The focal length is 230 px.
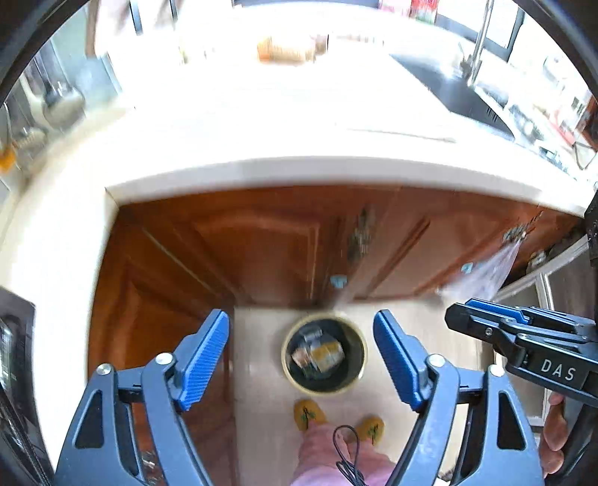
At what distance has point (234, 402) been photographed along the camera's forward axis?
0.71 m

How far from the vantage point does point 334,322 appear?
680mm

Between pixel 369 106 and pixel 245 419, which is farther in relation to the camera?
pixel 245 419

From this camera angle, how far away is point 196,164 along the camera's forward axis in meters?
0.20

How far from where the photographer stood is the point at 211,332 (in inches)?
3.59

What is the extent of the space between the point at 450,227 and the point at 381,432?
29.98 inches

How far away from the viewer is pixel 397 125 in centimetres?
20.4

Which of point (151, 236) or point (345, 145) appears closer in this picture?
point (345, 145)

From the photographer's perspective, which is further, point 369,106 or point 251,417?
point 251,417

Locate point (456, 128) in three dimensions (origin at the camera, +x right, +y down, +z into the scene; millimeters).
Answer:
(215, -170, 224)

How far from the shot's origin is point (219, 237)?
1.188ft

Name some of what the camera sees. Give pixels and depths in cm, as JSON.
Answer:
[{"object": "trash bin", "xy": [323, 360], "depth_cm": 74.8}, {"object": "countertop", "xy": [280, 123], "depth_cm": 21.6}, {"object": "cabinets", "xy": [262, 243], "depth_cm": 37.9}]

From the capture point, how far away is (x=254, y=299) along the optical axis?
784 mm

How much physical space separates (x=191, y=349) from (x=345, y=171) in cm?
20.3

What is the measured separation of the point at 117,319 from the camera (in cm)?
23.4

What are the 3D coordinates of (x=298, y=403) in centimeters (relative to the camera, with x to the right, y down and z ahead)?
(0.5, 53.9, 71.1)

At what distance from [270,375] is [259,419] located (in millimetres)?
185

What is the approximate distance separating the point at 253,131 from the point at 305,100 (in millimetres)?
86
